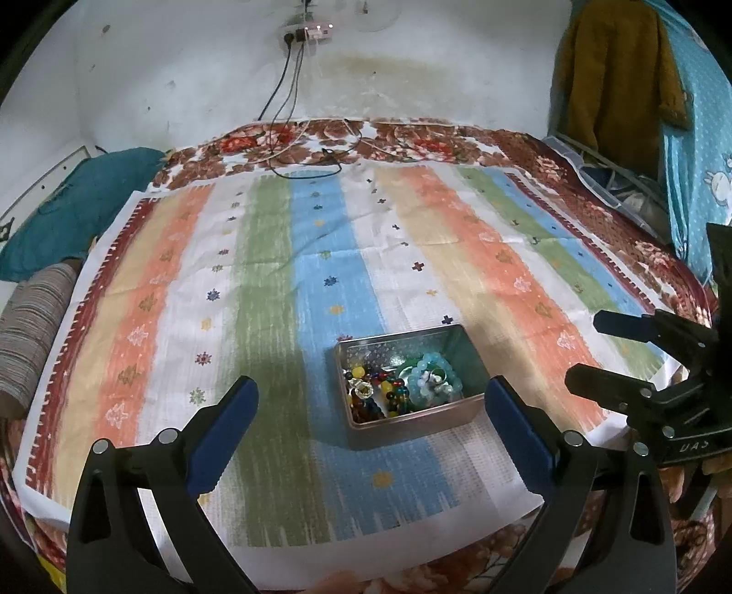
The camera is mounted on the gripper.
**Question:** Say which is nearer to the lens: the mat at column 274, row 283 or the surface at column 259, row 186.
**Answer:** the mat at column 274, row 283

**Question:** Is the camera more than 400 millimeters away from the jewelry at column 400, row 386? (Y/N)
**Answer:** N

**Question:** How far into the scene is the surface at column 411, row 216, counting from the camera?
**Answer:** 571 millimeters

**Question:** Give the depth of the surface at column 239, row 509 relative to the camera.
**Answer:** 192 millimeters

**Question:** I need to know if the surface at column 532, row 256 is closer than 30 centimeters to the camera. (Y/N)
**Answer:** N

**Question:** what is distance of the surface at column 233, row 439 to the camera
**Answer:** 83 millimeters

